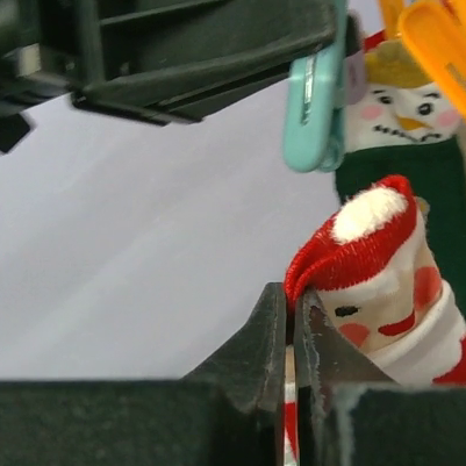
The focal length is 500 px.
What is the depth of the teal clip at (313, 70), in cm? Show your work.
Actual span ~ 1.7 cm
Edges: (290, 70), (342, 71)
Apparent span = sqrt((342 - 290)**2 + (71 - 70)**2) = 52 px
Depth = focal length * actual span / apparent span = 500 * 1.7 / 52 = 16.3 cm
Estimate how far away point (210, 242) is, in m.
0.714
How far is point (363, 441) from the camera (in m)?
0.032
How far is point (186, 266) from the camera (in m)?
0.710
